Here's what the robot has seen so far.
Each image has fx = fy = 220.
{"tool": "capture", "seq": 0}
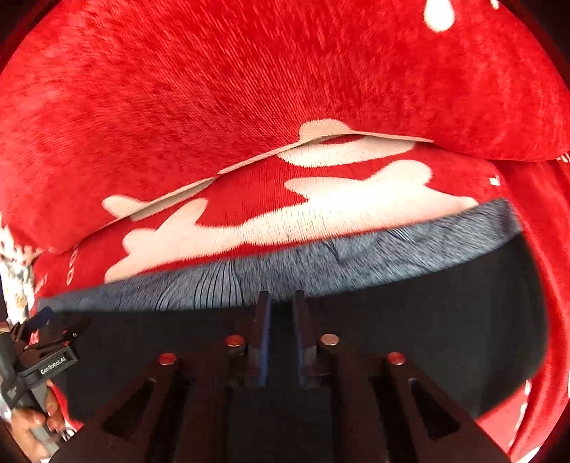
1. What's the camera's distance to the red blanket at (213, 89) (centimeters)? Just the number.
9.6
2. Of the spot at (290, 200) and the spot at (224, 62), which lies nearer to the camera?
spot at (224, 62)
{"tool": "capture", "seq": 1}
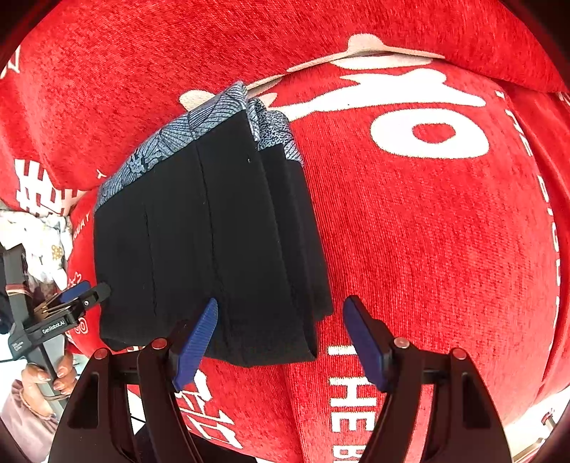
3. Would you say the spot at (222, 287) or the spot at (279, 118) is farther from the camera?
spot at (279, 118)
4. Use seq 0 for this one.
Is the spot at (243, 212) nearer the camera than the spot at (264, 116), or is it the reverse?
spot at (264, 116)
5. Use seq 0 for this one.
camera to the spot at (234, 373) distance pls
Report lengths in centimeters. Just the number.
6.8
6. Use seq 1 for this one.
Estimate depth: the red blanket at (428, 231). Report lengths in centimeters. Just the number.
13.9
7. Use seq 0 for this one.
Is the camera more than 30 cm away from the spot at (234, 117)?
no
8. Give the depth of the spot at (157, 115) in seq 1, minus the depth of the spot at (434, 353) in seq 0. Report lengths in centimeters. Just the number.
11.1
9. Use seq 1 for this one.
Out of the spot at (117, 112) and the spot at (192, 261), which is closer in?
spot at (192, 261)
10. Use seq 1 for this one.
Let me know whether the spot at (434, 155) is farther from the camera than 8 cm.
yes
